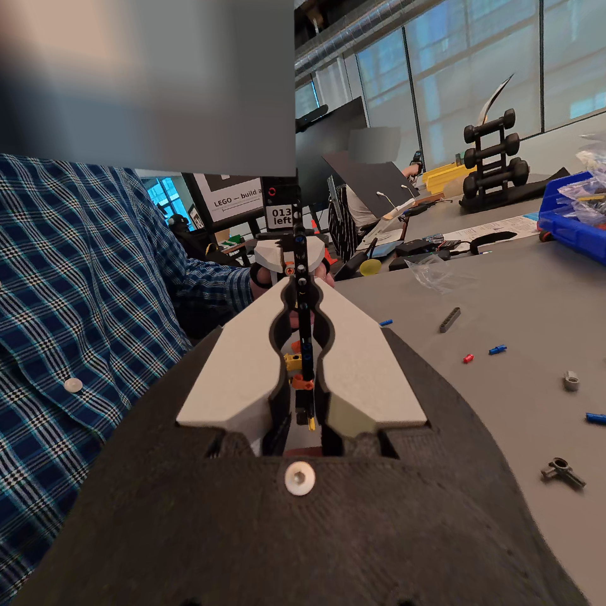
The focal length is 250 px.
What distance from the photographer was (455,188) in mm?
1329

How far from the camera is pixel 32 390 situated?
0.17 meters

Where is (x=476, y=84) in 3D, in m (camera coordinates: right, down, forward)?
(2.485, -3.133, 3.649)

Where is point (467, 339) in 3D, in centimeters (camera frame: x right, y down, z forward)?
(19.1, 4.3, 29.4)

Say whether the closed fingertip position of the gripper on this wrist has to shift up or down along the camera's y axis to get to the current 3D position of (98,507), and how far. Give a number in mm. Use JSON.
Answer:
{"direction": "down", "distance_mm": 54}

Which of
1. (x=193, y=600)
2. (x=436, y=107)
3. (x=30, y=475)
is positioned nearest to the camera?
(x=193, y=600)

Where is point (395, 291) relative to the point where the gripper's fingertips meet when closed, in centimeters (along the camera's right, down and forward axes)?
(17.6, -0.7, 33.1)

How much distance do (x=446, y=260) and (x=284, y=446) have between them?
19.32 inches

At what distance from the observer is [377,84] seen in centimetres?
405.5

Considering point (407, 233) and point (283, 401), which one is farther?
point (407, 233)

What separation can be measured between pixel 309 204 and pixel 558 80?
11.863 ft

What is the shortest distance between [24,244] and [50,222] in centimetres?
3.0

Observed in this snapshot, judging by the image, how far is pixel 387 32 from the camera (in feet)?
12.23

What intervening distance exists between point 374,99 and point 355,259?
4.84m

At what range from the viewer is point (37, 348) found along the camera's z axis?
0.595 ft

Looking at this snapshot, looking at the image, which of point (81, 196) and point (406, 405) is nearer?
point (406, 405)

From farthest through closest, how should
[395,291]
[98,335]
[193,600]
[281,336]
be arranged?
[395,291] > [98,335] > [281,336] > [193,600]

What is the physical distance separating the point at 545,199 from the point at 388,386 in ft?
1.95

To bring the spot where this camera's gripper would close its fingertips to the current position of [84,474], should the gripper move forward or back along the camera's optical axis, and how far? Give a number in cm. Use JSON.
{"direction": "forward", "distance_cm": 2.9}

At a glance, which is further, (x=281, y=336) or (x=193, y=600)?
(x=281, y=336)

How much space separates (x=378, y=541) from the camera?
4.2cm

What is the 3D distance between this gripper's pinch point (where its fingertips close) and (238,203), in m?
0.58

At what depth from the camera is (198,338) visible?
43.6 cm

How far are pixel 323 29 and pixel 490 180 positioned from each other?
4.54 meters

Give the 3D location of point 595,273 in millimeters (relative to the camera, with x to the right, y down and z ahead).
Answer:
(379, -38, 329)

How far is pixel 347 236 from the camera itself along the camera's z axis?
7.408 feet

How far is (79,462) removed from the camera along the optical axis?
0.18 metres
